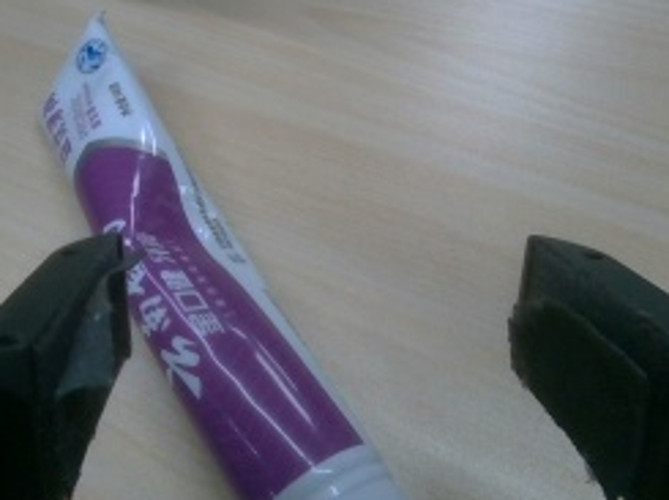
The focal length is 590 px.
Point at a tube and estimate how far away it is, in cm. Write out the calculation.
Pixel: (195, 299)
Edges: (156, 357), (264, 288)
Apparent size = √((264 - 156)² + (357 - 288)²) = 128 px
Physical size ≈ 3.2 cm
Depth = focal length · physical size / apparent size = 590 · 3.2 / 128 = 14.8 cm
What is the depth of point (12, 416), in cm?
6.6
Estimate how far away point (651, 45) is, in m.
0.227
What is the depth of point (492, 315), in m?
0.165
